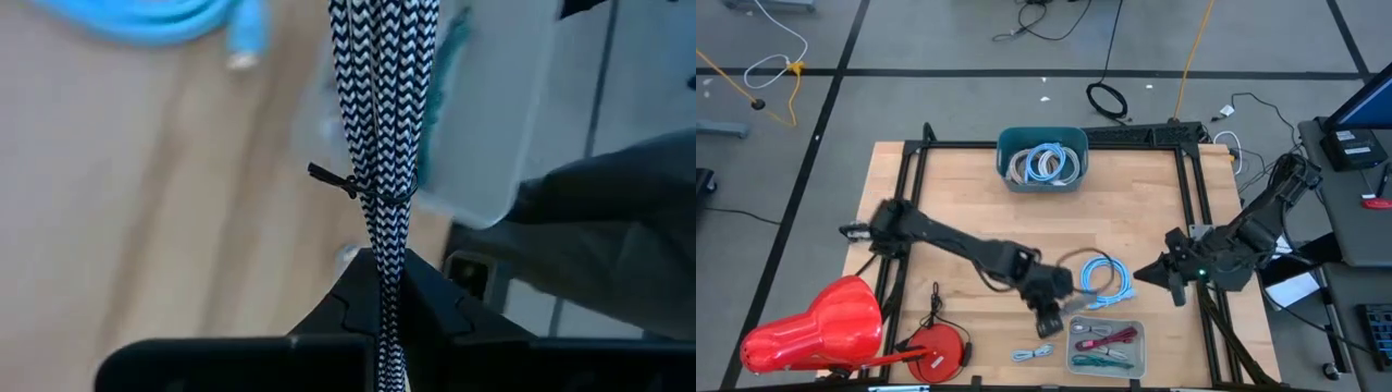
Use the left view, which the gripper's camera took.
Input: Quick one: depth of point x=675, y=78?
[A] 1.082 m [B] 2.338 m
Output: [B]
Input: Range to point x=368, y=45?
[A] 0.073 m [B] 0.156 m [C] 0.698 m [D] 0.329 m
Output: [A]
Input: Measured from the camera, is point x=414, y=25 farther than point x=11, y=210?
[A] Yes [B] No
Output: [B]
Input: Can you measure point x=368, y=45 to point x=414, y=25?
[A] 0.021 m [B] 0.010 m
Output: [B]
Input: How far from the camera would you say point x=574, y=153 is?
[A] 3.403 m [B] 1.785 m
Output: [B]
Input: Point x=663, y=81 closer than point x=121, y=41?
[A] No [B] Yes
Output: [A]
